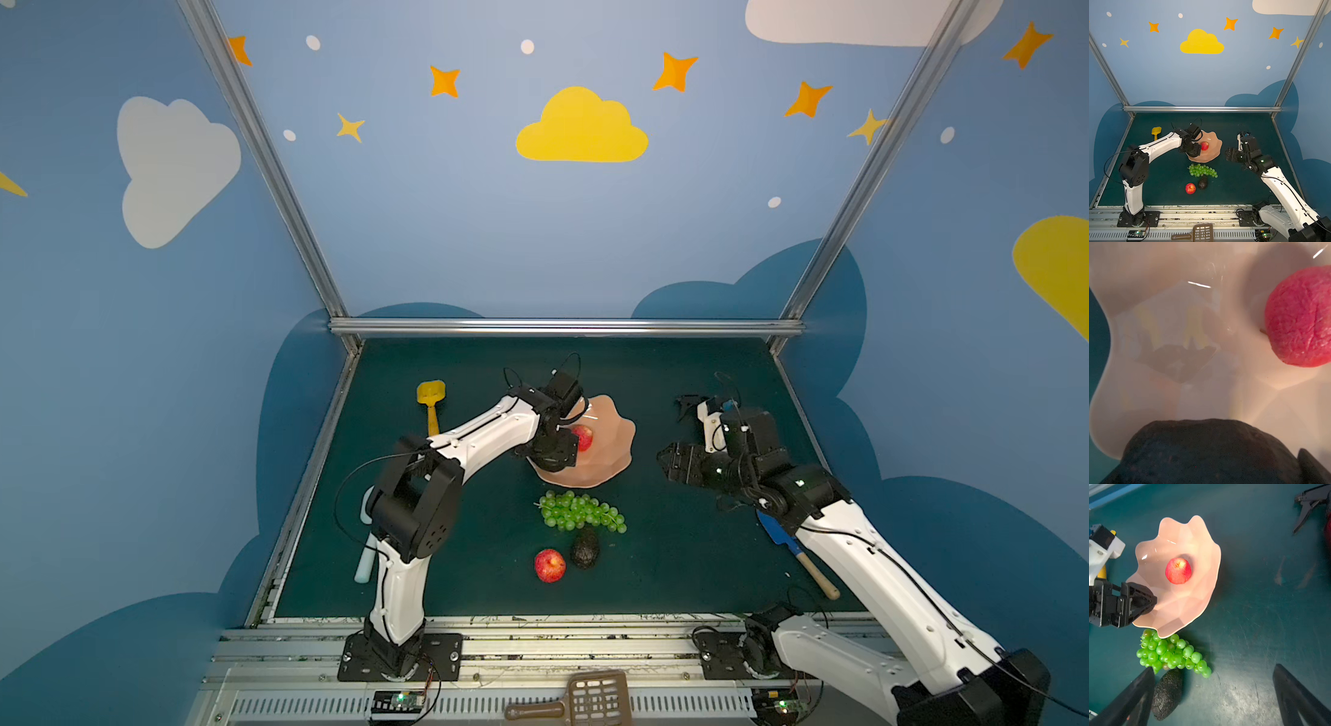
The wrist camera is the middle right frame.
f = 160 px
<question>What's the image-vertical offset of the red apple @ 1318,315 from the gripper's line in the wrist camera? (in cm)</question>
<answer>6.5 centimetres up.</answer>
<question>Find the depth of the red apple @ 1318,315. (in cm)</question>
<answer>Roughly 9.4 centimetres.</answer>
<question>Left or right of the claw is the red apple @ 1318,315?</question>
<answer>Right.</answer>
